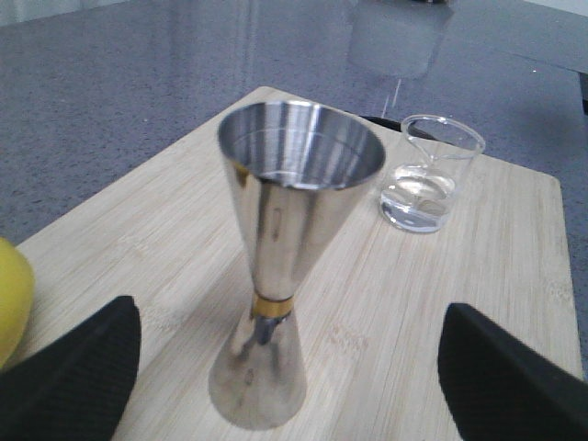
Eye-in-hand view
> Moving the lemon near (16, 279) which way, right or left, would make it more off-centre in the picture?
left
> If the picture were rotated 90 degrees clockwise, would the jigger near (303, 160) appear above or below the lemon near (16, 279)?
below
